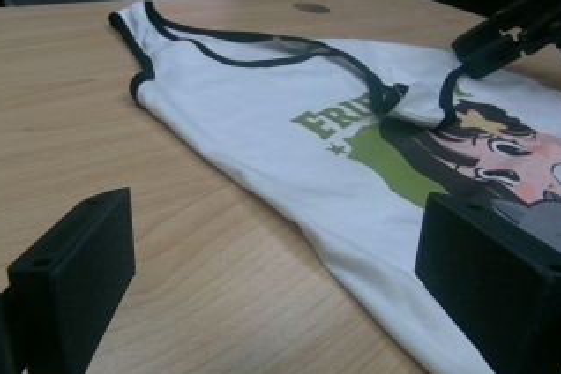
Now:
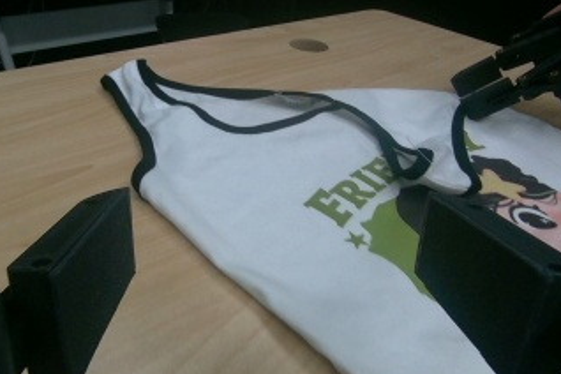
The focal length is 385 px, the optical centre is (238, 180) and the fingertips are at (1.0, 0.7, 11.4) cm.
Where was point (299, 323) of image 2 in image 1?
[273, 198]
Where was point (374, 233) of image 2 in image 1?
[355, 146]
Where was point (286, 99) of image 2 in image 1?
[285, 44]
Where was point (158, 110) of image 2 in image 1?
[161, 42]
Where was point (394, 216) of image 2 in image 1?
[375, 135]
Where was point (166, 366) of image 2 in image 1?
[151, 219]
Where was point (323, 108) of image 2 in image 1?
[319, 53]
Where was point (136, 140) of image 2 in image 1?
[138, 64]
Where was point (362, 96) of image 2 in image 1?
[358, 46]
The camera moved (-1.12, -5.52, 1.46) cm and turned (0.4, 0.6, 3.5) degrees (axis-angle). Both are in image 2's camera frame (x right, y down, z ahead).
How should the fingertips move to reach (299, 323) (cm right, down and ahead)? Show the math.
Same point in image 1: (273, 198)
Lens distortion: small
Without the rotation = (273, 198) rotated by (-0.4, -0.6, -3.5) degrees = (270, 199)
Shift in y = 199 - 323 = -124 px
Pixels from centre = 199 - 180 = 19 px
Depth = (focal length · move down - pixels from centre · move ahead) / shift = (385 · (-5.52) - 19 · 1.46) / (-124) = (-2125.2 - 27.74) / (-124) = -2152.94 / (-124) = 17.4 cm
Right of the camera = (x - centre x) · depth / focal length = (299 - 238) · 17.4 / 385 = 2.8 cm
Down from the camera = (y - centre y) · depth / focal length = (323 - 180) · 17.4 / 385 = 6.5 cm
Offset = (right, down, depth) - fingertips = (2.8, 6.5, 17.4) - (1.0, 0.7, 11.4) = (1.8, 5.8, 6.0) cm
If I closed now, would that point be between the fingertips? no
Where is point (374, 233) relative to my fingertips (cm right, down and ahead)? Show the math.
Same point in image 1: (355, 146)
Lens distortion: small
Without the rotation = (355, 146) rotated by (-0.4, -0.6, -3.5) degrees = (348, 142)
Shift in y = 142 - 233 = -91 px
Pixels from centre = 142 - 180 = -38 px
Depth = (focal length · move down - pixels from centre · move ahead) / shift = (385 · (-5.52) - (-38) · 1.46) / (-91) = (-2125.2 - (-55.48)) / (-91) = -2069.72 / (-91) = 22.7 cm
Right of the camera = (x - centre x) · depth / focal length = (374 - 238) · 22.7 / 385 = 8.0 cm
Down from the camera = (y - centre y) · depth / focal length = (233 - 180) · 22.7 / 385 = 3.1 cm
Offset = (right, down, depth) - fingertips = (8.0, 3.1, 22.7) - (1.0, 0.7, 11.4) = (7.0, 2.4, 11.3) cm
If I closed now, would that point be between the fingertips? no
